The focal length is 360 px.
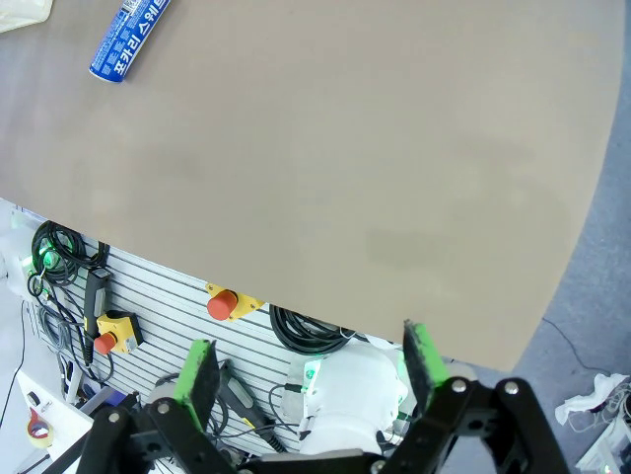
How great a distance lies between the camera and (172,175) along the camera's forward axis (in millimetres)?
410

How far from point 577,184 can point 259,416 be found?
0.669 m

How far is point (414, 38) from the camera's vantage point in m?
0.307

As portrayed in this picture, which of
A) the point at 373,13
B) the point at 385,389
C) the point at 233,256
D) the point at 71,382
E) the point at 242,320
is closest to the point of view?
the point at 373,13

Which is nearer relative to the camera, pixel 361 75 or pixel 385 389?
pixel 361 75

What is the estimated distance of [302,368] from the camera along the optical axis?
1.969ft

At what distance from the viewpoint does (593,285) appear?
1.136 m

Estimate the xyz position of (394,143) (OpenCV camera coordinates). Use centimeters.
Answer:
(8.0, -10.0, 34.6)

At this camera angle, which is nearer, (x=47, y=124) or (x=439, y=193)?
(x=439, y=193)

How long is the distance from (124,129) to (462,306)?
1.566 ft

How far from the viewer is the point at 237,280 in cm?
43.5

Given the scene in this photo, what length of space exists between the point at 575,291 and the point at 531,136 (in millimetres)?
1225

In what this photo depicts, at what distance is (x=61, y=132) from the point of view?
43.0cm

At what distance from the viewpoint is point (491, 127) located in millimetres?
319

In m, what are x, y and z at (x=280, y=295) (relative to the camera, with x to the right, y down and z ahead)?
(-0.044, 0.065, 0.428)

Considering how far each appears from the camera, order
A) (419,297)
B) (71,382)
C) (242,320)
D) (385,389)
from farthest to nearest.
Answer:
(71,382)
(242,320)
(385,389)
(419,297)

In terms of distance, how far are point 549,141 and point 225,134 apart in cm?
35.6

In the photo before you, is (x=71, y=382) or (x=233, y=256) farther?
(x=71, y=382)

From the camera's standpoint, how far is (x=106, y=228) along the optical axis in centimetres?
46.0

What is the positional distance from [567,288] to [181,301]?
1370mm

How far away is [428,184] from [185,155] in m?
0.279

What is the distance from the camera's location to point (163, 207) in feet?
1.401

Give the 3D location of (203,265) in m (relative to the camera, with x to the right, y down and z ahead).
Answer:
(-0.144, 0.029, 0.439)
